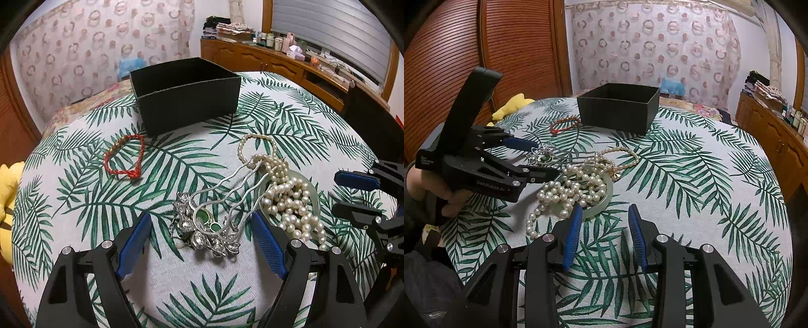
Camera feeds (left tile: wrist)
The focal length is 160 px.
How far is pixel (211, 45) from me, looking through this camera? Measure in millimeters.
1498 millimeters
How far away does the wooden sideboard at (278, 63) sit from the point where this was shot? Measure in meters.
0.957 meters
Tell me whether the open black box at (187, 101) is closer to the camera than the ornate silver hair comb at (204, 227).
nope
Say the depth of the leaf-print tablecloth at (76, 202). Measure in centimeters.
12.6 centimeters
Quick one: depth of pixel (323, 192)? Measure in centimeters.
13.3 centimeters
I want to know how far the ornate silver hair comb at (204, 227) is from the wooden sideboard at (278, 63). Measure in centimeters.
142.6 centimeters
